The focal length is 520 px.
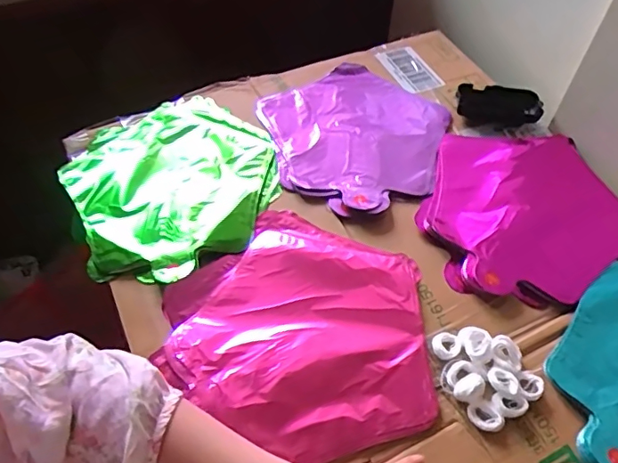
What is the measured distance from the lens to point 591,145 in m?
0.659

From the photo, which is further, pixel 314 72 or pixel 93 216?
pixel 314 72

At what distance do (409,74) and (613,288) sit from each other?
402 millimetres

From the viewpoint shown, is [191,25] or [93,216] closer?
[93,216]

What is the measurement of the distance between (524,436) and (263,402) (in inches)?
9.04

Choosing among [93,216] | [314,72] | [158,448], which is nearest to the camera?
[158,448]

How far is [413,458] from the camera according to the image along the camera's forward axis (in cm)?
43.5

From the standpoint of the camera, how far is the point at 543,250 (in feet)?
1.854

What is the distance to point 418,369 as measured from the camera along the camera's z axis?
1.569 ft

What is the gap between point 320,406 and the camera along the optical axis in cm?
45.5

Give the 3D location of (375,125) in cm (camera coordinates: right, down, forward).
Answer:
(8.7, -13.8, 68.1)

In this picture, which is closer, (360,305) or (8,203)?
(360,305)

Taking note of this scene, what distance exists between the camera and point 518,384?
0.462 meters

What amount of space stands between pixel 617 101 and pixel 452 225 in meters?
0.252

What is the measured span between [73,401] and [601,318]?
48.2 cm

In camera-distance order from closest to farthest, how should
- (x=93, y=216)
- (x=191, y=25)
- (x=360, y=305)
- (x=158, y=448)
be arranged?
(x=158, y=448), (x=360, y=305), (x=93, y=216), (x=191, y=25)

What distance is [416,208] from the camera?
599mm

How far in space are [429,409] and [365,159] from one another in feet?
0.989

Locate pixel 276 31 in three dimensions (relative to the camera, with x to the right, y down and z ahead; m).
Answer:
(-0.079, -0.483, 1.262)

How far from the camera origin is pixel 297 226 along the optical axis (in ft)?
1.905

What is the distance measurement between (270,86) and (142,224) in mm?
290

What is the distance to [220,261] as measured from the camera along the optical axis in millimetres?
548

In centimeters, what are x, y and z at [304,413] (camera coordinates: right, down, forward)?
(-0.4, 15.8, 45.1)
